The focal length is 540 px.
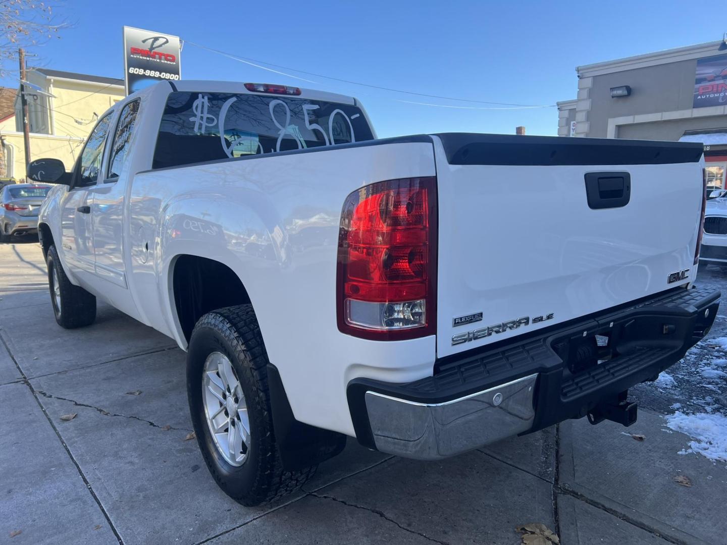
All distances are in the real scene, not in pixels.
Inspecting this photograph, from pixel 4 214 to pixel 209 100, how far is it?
13027mm

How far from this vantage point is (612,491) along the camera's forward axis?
2770 mm

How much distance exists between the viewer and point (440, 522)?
2527mm

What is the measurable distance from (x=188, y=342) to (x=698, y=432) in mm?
3229

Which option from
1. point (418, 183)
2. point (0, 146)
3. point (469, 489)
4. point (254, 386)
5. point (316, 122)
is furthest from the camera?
point (0, 146)

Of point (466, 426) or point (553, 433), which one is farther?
point (553, 433)

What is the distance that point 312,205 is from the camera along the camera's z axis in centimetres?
195

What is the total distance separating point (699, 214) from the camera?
2.97 m

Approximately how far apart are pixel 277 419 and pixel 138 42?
22.8 metres

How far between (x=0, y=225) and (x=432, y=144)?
15.7 metres

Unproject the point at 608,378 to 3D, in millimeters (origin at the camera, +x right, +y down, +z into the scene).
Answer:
(1070, 463, 2342)

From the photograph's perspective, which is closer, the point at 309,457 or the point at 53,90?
the point at 309,457

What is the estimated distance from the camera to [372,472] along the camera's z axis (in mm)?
2961

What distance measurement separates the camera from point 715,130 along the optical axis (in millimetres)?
17094

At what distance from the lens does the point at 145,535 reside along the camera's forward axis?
2432 mm

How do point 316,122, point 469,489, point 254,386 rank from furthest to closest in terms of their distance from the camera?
point 316,122 > point 469,489 > point 254,386

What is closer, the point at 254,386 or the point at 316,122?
the point at 254,386

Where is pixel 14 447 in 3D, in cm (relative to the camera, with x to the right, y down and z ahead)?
(-209, 105, 321)

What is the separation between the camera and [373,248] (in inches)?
70.2

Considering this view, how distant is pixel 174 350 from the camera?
5098 mm

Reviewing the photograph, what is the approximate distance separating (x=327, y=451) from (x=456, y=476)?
0.95 m

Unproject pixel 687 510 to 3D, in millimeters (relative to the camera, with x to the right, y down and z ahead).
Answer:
(1574, 1158, 2598)

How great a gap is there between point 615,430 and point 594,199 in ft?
6.16
